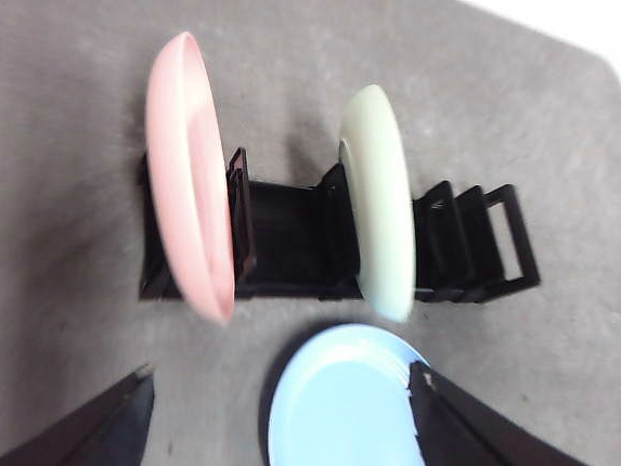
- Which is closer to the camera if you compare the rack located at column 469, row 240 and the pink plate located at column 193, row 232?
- The pink plate.
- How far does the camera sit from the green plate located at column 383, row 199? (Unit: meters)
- 0.332 m.
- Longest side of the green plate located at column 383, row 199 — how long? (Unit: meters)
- 0.180 m.
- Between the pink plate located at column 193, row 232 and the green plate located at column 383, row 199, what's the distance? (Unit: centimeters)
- 13.5 cm.
